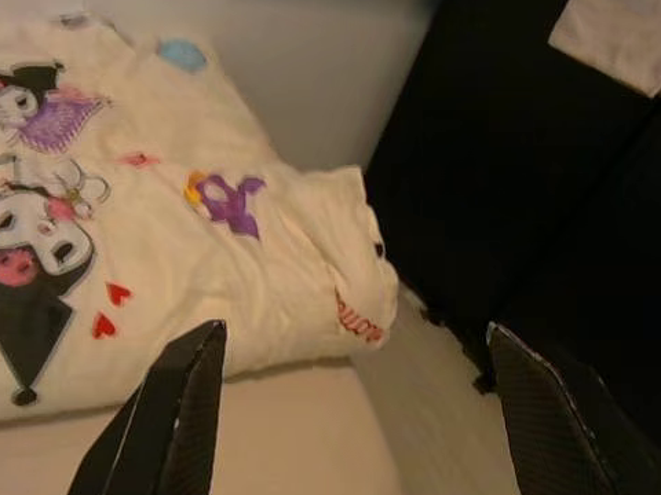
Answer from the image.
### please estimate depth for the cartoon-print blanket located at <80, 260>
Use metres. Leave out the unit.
0.538

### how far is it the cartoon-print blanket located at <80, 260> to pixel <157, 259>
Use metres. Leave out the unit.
0.074

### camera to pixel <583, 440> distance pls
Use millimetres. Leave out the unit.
76

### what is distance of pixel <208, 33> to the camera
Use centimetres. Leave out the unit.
104.1

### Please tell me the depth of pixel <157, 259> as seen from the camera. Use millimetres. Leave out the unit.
573

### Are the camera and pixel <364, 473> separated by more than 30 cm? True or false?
true

